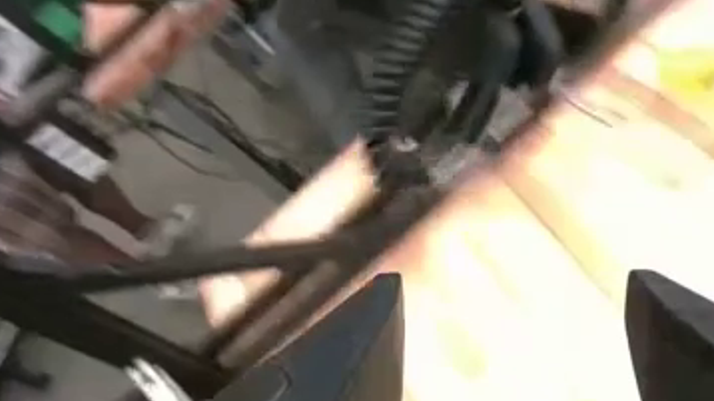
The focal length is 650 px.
Say which is nearer to the lens: pixel 110,100 or pixel 278,176. -> Pixel 110,100.
Depth of pixel 156,390 from the viewer? -> Pixel 156,390 sits about 66.9 centimeters away.
Figure out whether pixel 274,176 or pixel 547,250 is nearer the camera. -> Pixel 547,250 sits closer.
Which lies at the greater depth: pixel 487,188 or pixel 691,196? -> Pixel 487,188, it's more distant.
